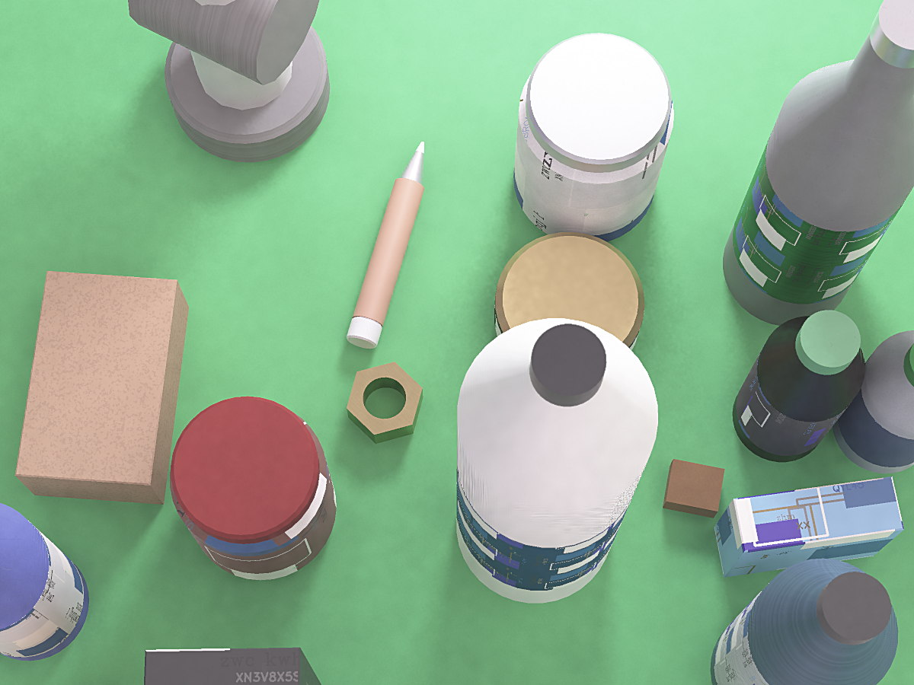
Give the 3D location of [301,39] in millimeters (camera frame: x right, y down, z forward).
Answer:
(-87, -169, 980)

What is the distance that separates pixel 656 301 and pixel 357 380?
0.183 metres

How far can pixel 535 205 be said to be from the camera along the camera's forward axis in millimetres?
1013

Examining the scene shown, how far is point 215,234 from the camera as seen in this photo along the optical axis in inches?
41.08

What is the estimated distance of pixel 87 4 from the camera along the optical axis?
1091 millimetres

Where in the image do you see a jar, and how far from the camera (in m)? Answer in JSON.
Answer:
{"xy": [253, 487], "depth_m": 0.891}

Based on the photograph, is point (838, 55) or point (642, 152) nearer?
point (642, 152)

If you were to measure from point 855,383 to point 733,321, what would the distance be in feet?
0.446

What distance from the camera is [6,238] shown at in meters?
1.042

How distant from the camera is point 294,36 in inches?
38.08

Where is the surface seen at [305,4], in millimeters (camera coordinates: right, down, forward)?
(-83, -185, 959)

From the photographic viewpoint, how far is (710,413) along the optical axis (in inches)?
39.75

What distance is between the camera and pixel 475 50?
108.2 cm

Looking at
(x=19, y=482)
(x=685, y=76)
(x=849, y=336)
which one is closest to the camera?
(x=849, y=336)

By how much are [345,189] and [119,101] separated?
0.150 m

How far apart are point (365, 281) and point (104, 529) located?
0.205m

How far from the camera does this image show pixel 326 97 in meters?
1.055

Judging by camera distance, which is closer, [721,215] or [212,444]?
[212,444]
